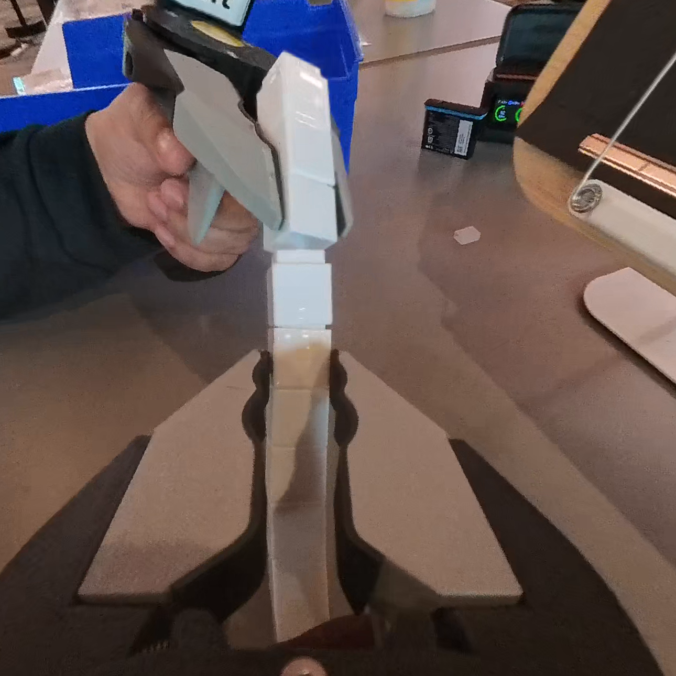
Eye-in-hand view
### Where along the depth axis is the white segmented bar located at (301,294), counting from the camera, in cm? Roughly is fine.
14 cm

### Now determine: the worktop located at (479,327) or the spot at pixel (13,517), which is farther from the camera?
The worktop located at (479,327)

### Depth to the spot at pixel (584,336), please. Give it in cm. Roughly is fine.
27 cm

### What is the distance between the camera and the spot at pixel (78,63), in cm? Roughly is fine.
45 cm

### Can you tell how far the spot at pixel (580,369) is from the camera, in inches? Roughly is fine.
10 in

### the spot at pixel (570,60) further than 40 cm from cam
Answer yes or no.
No

